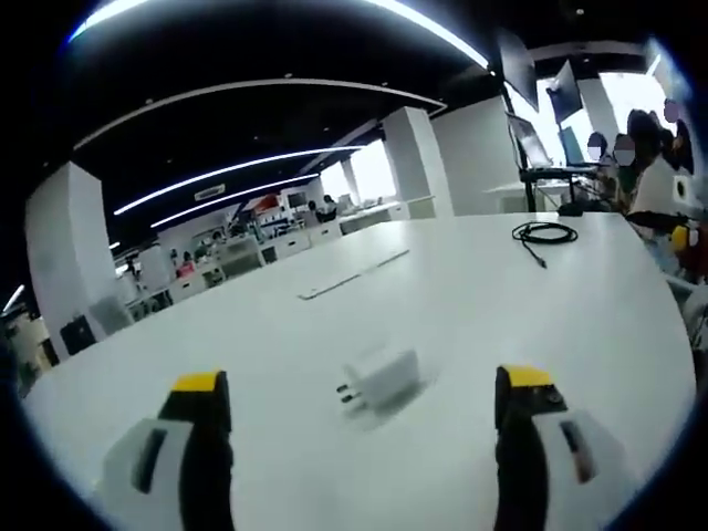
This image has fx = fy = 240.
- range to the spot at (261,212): 18.0 feet.
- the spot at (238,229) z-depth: 17.4 feet.
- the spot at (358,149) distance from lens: 18.2 feet.
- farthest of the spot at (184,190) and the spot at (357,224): The spot at (184,190).
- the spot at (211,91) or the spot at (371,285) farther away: The spot at (211,91).
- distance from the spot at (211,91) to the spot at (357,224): 8.8 feet.
